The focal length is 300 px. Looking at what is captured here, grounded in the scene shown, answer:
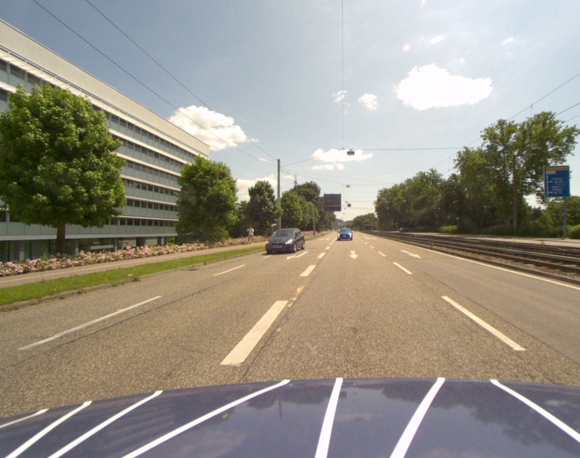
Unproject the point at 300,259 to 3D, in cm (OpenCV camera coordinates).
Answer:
(73, 158, 1591)

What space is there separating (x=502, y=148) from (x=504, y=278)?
4293 cm

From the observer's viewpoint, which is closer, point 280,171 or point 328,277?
point 328,277

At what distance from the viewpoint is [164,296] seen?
334 inches

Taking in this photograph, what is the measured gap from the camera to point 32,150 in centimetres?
1446

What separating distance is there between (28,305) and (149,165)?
2373 inches

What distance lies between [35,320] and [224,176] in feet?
69.9

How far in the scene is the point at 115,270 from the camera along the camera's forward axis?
13.8 m

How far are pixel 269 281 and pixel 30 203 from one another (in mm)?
11418

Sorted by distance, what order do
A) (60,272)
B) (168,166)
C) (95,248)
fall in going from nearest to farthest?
(60,272) < (95,248) < (168,166)

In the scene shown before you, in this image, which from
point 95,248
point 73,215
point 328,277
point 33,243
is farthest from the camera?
point 95,248

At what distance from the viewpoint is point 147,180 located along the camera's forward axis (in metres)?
63.3

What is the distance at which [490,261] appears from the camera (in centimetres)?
1106

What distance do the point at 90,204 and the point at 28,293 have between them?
7.61 m

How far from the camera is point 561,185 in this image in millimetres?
27624

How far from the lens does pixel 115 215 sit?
1712 cm

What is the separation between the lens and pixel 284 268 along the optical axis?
12737 millimetres

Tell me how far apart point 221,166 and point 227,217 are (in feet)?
15.2

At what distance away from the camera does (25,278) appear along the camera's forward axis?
12719 millimetres

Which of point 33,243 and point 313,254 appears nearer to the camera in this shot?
point 313,254

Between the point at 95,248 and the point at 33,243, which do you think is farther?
the point at 95,248

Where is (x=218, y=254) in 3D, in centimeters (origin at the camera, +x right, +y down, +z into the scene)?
(-404, 152, 1905)

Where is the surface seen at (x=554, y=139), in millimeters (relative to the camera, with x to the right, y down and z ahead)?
(34458, -11669, 33859)
